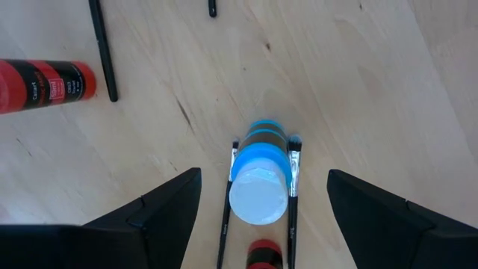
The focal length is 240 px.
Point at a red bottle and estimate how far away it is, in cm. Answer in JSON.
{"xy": [40, 83], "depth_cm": 15.9}
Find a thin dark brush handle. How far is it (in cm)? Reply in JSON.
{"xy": [289, 243], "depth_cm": 22.5}
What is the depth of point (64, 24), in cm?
20.1
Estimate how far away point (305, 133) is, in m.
0.199
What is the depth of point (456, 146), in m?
0.187
